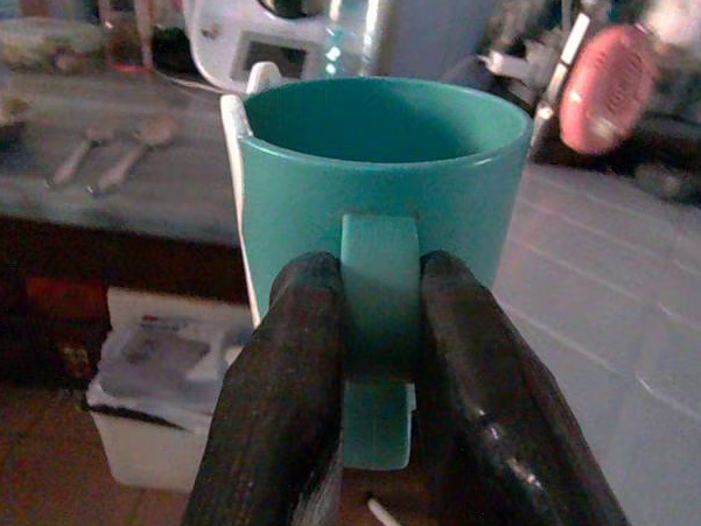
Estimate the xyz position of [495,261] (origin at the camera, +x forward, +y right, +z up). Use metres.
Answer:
(0.134, 0.041, 0.000)

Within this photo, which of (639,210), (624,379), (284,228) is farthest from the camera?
(639,210)

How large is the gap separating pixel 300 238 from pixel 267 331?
3.8 cm

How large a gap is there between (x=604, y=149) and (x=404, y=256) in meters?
0.613

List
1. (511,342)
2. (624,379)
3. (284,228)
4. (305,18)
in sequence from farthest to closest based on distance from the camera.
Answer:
1. (305,18)
2. (624,379)
3. (284,228)
4. (511,342)

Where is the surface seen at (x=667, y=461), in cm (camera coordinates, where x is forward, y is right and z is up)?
(21.4, 14.0, -8.8)

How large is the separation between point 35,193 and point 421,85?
33.0 cm

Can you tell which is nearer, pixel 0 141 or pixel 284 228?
pixel 284 228

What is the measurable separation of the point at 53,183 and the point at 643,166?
26.23 inches

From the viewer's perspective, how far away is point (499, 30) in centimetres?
75.2

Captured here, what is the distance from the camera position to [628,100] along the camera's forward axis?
0.580 metres

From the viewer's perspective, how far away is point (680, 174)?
566mm

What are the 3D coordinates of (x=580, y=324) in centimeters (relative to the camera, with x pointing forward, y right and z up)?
(30.4, 14.6, -3.9)

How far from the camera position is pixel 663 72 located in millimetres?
625

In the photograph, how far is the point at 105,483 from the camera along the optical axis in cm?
89.5

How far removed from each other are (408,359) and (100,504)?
100.5 centimetres

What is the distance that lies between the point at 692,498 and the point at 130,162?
0.452 metres

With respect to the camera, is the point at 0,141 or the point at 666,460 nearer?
the point at 666,460

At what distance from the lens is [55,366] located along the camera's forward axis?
3.439 feet

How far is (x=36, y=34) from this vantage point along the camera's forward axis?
65.7 cm

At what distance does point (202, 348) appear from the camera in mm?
861

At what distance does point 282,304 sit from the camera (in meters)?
0.074

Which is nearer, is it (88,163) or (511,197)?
(511,197)
